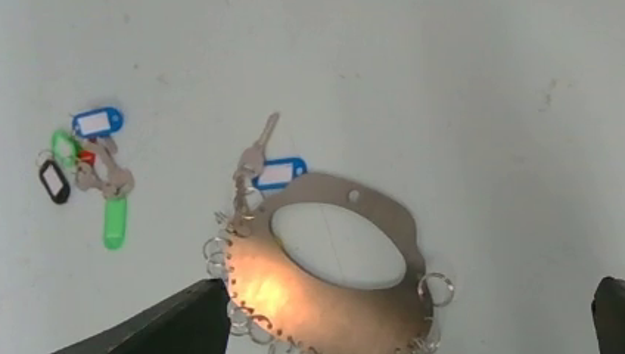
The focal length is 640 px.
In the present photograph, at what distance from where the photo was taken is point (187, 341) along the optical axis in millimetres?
126

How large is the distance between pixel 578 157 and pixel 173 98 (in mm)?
338

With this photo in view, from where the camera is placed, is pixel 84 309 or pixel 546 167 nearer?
pixel 546 167

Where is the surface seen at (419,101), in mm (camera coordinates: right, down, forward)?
(73, -51, 427)

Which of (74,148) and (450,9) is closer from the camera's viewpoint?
(450,9)

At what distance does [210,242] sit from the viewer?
0.50 metres

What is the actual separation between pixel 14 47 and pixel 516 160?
0.53m

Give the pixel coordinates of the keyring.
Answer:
(301, 309)

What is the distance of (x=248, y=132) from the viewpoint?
503mm

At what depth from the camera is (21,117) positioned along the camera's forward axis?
2.173ft

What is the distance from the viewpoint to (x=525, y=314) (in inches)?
14.06

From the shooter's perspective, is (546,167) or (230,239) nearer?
(546,167)

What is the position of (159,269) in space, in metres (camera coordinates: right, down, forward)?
(-0.118, 0.074, 0.524)

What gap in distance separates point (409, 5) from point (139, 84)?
25.6cm

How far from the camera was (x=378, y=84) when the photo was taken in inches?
17.62

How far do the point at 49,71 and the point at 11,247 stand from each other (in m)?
0.17

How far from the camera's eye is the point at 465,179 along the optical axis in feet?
1.30

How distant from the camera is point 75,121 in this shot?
594 mm
